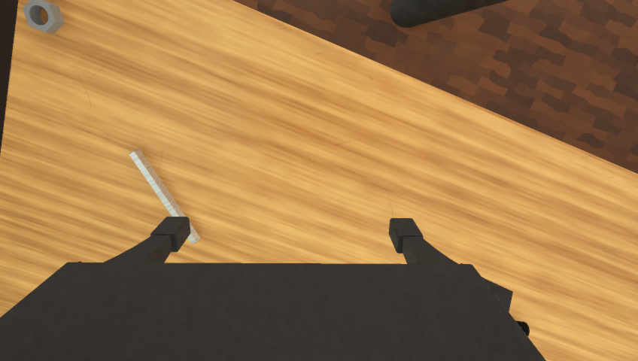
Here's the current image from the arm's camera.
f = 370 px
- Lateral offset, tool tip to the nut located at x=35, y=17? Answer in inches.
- Best guess: 6.0 in to the left.
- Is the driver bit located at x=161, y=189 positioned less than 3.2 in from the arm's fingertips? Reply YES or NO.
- NO.
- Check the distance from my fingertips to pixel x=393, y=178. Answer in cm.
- I estimate 10.9 cm.
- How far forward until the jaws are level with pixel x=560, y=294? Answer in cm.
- 8.7 cm ahead.
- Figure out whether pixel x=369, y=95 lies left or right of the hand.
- That's right.
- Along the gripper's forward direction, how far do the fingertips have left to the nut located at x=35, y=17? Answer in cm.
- It's 8.6 cm.
